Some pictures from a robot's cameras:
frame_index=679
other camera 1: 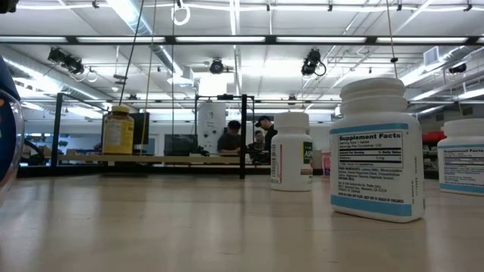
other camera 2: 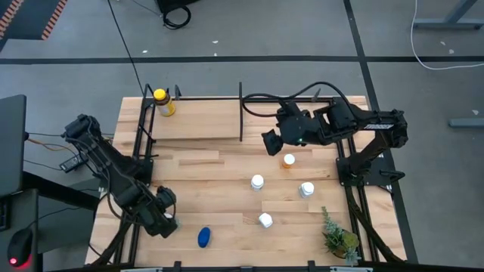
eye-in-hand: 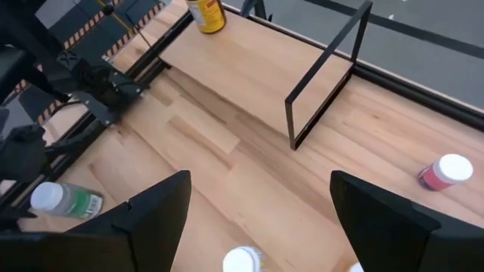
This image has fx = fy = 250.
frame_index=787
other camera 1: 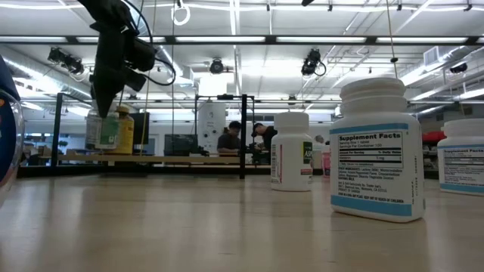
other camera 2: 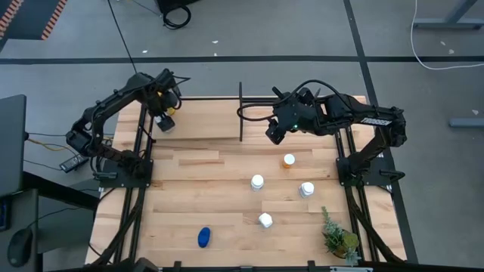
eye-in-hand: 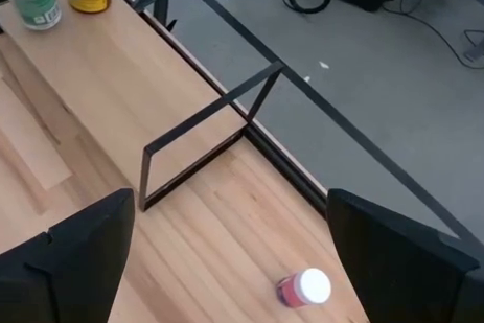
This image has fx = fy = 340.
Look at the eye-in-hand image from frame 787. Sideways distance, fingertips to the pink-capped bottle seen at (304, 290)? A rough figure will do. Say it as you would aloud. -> Eleven centimetres right.
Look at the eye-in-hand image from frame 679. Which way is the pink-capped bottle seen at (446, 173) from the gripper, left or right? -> Right.
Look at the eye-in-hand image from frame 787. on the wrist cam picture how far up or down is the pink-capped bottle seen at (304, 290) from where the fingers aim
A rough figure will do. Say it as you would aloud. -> Twenty-four centimetres down.
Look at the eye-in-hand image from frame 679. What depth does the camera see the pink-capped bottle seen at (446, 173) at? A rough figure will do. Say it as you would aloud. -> Thirty-three centimetres.
